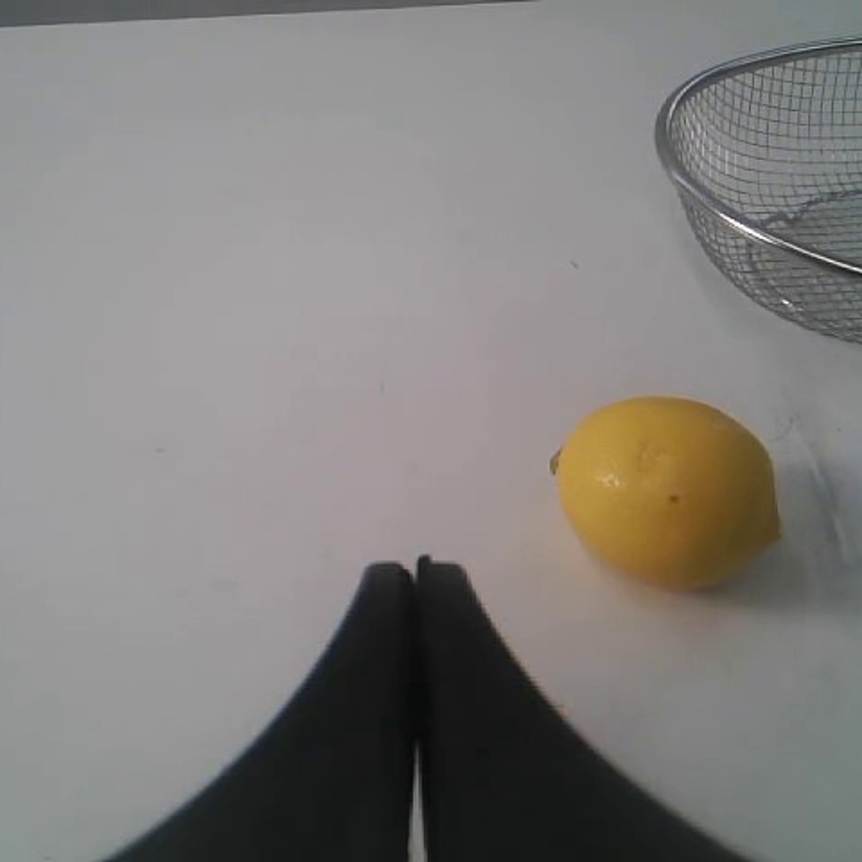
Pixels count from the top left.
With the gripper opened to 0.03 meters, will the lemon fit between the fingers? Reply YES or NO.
NO
